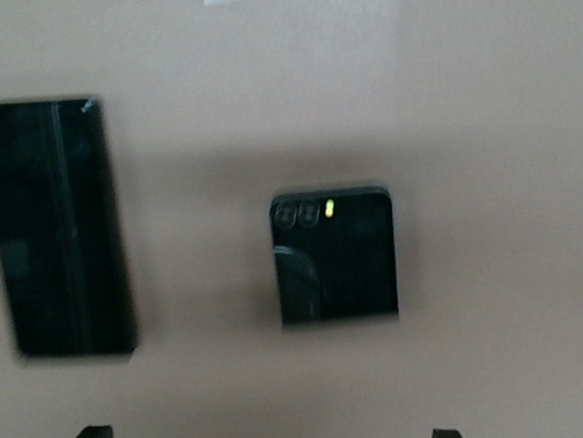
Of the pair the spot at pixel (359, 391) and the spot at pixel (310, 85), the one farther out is the spot at pixel (359, 391).
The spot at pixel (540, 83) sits 30.3 cm from the camera.
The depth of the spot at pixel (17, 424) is 36.3 cm.
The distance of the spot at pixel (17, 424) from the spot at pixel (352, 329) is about 23.6 cm.
